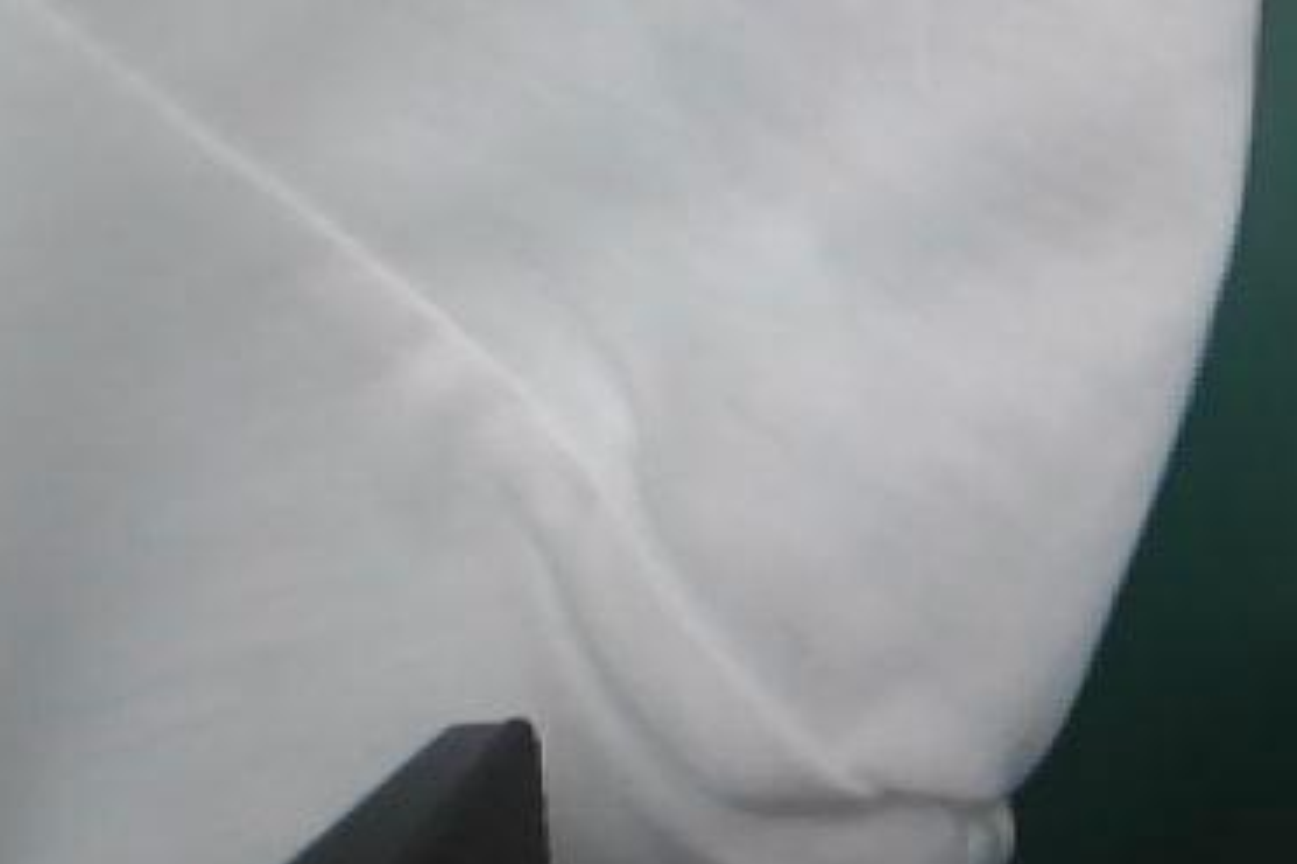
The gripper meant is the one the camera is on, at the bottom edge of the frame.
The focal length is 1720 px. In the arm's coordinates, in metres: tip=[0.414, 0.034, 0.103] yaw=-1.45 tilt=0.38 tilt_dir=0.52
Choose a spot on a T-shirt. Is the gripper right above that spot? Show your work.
T-shirt: at (498, 159)
Spot straight below the gripper: (952, 794)
Gap right in the picture: about -0.040 m
Gap up in the picture: about 0.050 m
Picture right, in the arm's axes = (cos(yaw), sin(yaw)) = (cos(-1.45), sin(-1.45)) = (0.121, -0.993)
Picture up, in the arm's axes = (-sin(yaw), cos(yaw)) = (0.993, 0.121)
Move = gap right * picture right + gap up * picture up = -0.040 * (0.121, -0.993) + 0.050 * (0.993, 0.121) = (0.045, 0.046) m
Goal = tip + move = (0.414, 0.034) + (0.045, 0.046) = (0.459, 0.080) m
Length of the move = sqrt(0.045^2 + 0.046^2) = 0.064 m
Lined up (within 0.02 m)? 0.064 >= 0.02, so no
